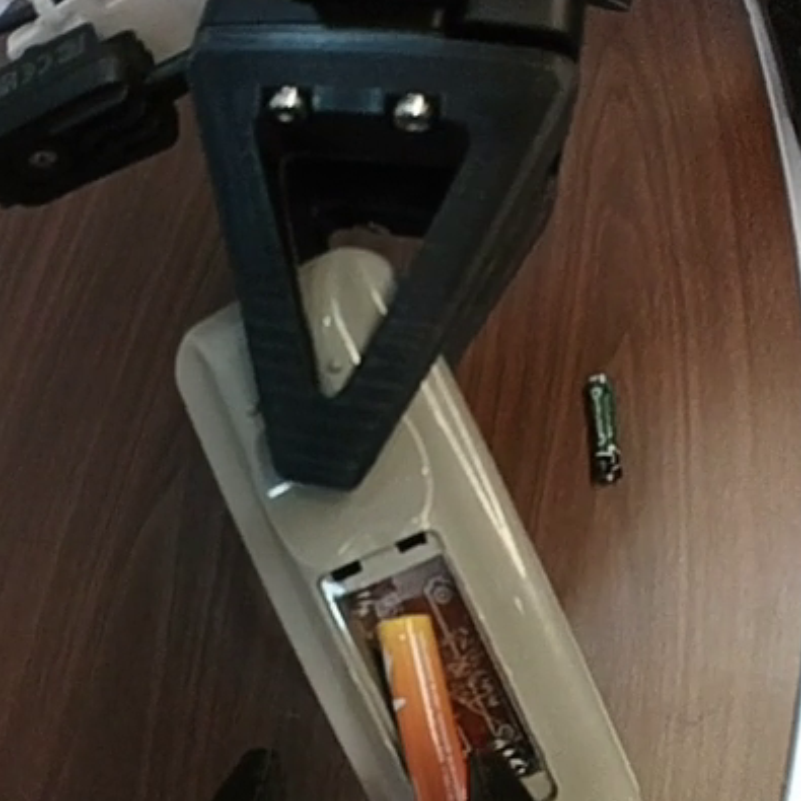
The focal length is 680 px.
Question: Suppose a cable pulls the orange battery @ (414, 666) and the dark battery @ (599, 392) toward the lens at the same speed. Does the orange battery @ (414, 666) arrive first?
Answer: yes

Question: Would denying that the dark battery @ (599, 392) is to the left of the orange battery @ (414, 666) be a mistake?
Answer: no

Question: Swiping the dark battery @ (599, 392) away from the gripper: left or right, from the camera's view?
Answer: right

